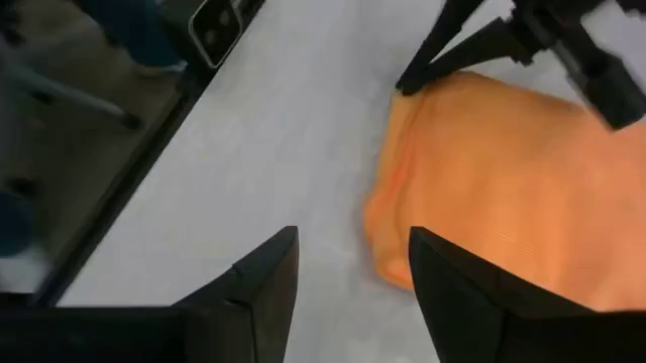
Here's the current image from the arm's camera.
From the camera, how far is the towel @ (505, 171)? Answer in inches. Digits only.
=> 8.6
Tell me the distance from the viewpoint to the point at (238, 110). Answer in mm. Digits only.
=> 231
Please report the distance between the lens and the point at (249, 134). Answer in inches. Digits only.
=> 8.9
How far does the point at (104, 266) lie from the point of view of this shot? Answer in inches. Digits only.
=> 7.9
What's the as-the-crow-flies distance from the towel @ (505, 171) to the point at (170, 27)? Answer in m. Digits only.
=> 0.239
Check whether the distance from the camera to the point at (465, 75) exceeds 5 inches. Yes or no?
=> Yes.
